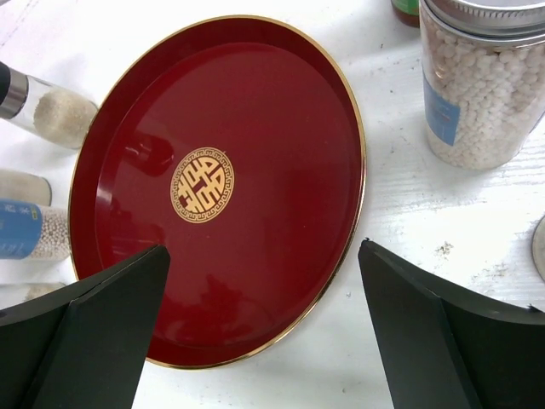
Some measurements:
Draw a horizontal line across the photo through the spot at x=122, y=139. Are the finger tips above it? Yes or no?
no
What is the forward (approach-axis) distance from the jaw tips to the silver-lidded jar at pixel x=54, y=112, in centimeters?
roughly 21.8 centimeters
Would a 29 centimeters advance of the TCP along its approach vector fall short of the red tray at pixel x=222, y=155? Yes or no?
no
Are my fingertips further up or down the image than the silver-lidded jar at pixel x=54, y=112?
down
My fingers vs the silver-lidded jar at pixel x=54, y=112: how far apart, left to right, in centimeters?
left by 22.3 centimeters
